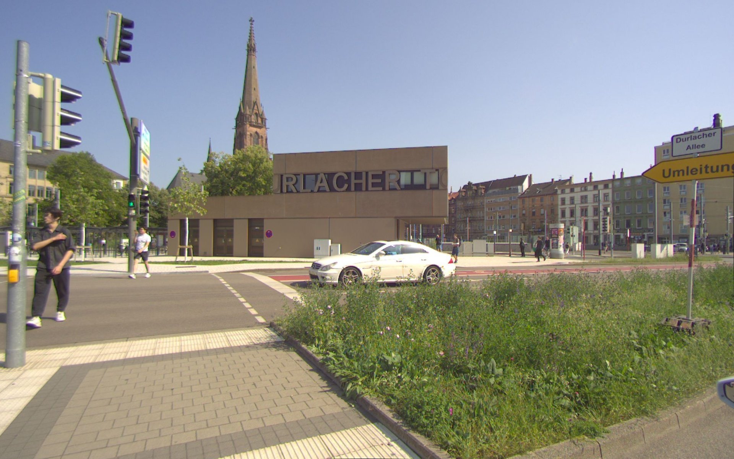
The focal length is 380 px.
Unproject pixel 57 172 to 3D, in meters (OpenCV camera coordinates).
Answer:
(-66.28, -12.24, 79.86)

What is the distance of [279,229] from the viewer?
28.1m

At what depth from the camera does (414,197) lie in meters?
26.0

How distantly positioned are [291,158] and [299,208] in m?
3.60

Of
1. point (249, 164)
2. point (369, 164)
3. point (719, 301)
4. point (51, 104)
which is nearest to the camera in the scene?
point (51, 104)

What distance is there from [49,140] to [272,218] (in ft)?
79.6

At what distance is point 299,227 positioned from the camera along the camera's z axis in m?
27.7

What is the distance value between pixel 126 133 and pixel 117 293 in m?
8.27

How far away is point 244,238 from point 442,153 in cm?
1580

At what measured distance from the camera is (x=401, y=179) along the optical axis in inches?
1048

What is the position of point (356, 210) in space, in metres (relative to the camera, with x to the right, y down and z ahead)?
(-0.97, -1.49, 26.85)

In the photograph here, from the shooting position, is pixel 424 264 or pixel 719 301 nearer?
pixel 719 301

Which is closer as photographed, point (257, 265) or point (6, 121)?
point (6, 121)

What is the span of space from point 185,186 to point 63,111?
18432 millimetres

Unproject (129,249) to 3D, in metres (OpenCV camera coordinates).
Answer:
(-9.95, 0.69, 15.56)

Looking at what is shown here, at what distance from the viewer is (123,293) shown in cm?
880

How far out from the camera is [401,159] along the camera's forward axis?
26.3 meters

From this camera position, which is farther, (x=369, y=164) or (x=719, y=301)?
(x=369, y=164)

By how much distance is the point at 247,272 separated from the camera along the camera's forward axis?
574 inches

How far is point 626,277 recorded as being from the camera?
923cm

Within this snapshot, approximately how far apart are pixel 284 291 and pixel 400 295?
4.14 metres

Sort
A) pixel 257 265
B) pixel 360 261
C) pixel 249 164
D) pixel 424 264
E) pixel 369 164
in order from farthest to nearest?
pixel 249 164
pixel 369 164
pixel 257 265
pixel 424 264
pixel 360 261

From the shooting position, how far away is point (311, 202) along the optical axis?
27.6 m
